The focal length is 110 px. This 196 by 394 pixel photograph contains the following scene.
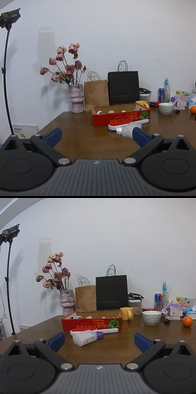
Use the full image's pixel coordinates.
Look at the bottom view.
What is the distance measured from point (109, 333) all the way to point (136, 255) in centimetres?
75.0

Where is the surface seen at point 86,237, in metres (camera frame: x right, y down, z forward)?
(-0.119, -0.595, 1.030)

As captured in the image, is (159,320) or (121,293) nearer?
(159,320)

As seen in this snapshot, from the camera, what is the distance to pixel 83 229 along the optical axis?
103.2cm

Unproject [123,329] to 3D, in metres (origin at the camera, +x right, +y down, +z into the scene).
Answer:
(0.138, 0.178, 0.582)

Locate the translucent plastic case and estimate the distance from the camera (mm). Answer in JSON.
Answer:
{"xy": [84, 337], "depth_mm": 422}

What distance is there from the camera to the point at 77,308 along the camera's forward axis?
103.1cm

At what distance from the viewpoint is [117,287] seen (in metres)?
0.88

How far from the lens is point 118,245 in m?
0.97

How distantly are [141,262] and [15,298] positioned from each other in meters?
1.64

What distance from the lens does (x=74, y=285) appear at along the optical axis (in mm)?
1082

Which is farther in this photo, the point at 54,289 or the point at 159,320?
the point at 54,289

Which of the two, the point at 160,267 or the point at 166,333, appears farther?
the point at 160,267

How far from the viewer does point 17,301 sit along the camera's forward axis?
1.29 m

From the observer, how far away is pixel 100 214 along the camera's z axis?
98.3 cm

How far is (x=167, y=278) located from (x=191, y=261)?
0.38 meters

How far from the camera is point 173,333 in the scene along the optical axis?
42.0 centimetres
